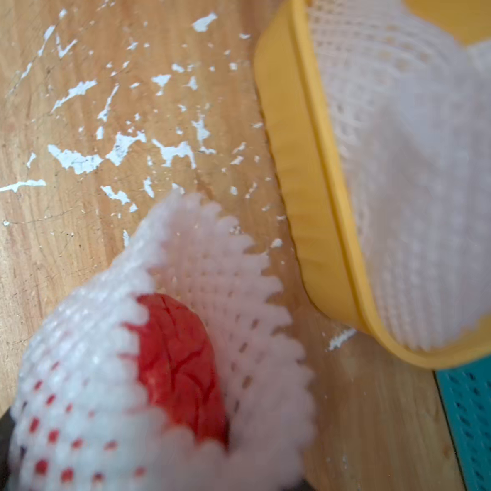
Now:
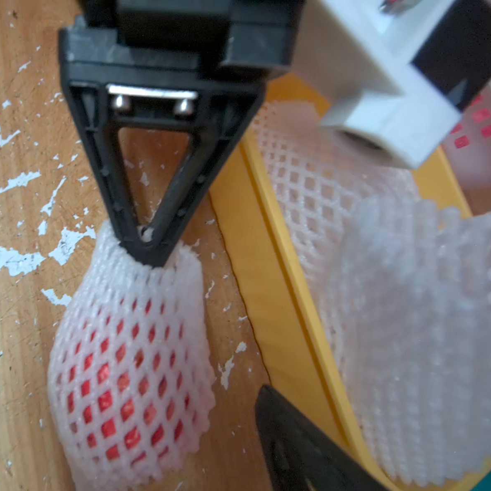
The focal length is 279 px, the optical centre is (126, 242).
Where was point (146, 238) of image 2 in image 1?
moved
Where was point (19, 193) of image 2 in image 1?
[79, 102]
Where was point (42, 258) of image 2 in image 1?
[100, 159]
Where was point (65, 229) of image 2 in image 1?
[119, 134]
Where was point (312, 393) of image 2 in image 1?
[334, 272]
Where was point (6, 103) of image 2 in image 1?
[62, 13]
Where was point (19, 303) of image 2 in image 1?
[84, 196]
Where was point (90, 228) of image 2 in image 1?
[140, 133]
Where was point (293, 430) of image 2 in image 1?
on the gripper
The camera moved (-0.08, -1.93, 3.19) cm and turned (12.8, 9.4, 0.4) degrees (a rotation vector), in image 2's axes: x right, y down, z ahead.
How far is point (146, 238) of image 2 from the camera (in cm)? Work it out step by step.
In image 1: it moved, so can't triangulate
Depth ≈ 11.1 cm
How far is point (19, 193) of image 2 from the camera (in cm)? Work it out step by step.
In image 1: (79, 102)
Lens distortion: small, but non-square pixels can throw off triangulation
Depth ≈ 17.8 cm
